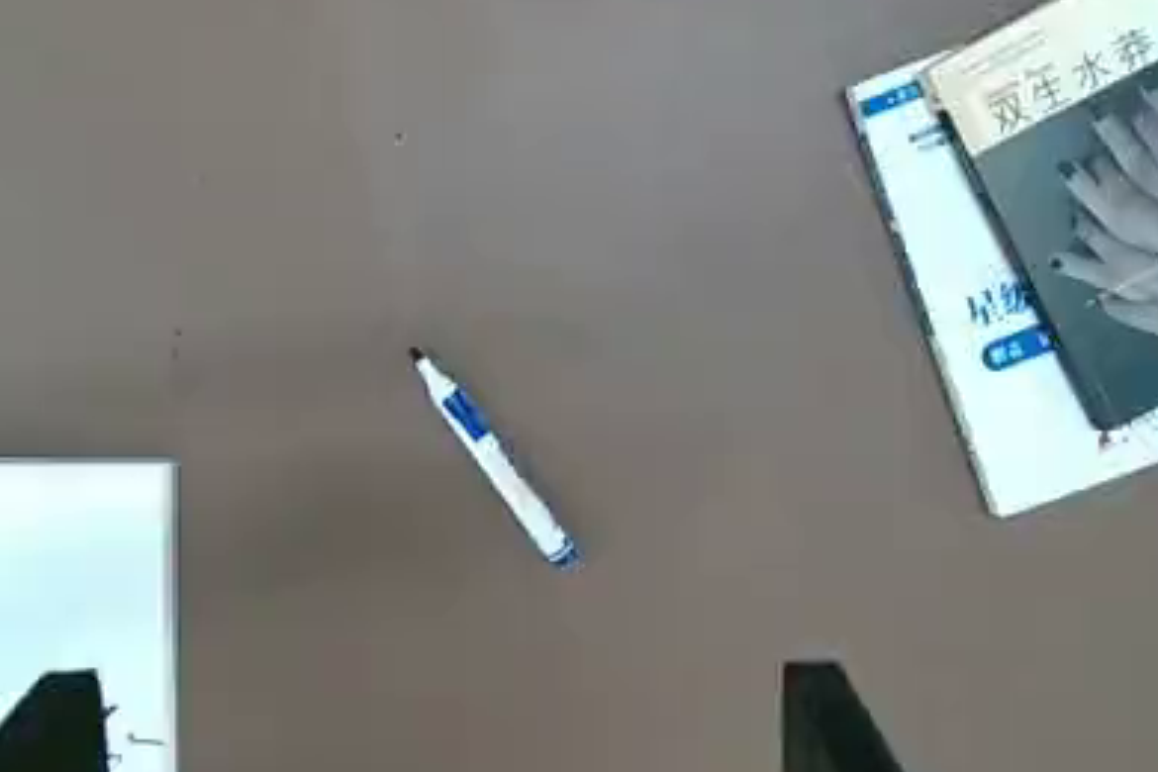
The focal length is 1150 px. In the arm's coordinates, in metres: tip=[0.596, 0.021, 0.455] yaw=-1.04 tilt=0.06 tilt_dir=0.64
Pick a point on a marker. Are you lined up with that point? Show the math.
Marker: pixel (458, 411)
Going straight down, the gripper lands at: (510, 329)
Offset right in the picture ≈ -0.027 m
Offset up in the picture ≈ -0.040 m
Picture right, in the arm's axes = (cos(yaw), sin(yaw)) = (cos(-1.04), sin(-1.04)) = (0.506, -0.862)
Picture up, in the arm's axes = (-sin(yaw), cos(yaw)) = (0.862, 0.506)
Move = offset right * picture right + offset up * picture up = -0.027 * (0.506, -0.862) + (-0.040) * (0.862, 0.506) = (-0.048, 0.003) m
New position = tip + move = (0.596, 0.021) + (-0.048, 0.003) = (0.548, 0.024) m
Distance to move = sqrt((-0.048)^2 + 0.003^2) = 0.048 m
Lined up (within 0.02 m)? 0.048 >= 0.02, so no
